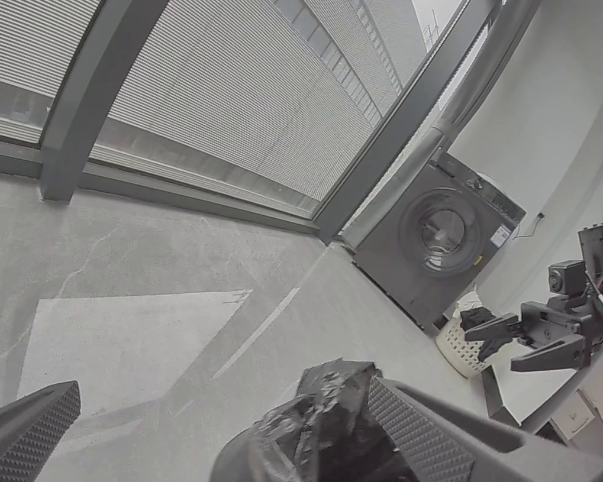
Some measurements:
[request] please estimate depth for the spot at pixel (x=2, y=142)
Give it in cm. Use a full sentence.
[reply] The z-distance from the camera to the spot at pixel (x=2, y=142) is 44.6 centimeters.
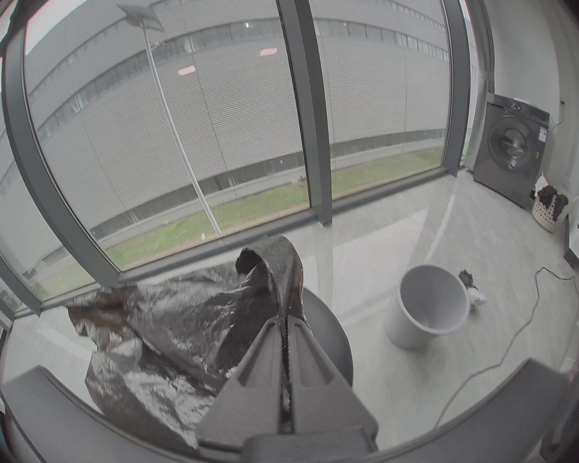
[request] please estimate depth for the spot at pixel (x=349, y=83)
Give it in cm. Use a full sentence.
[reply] The z-distance from the camera to the spot at pixel (x=349, y=83) is 75.2 centimeters.
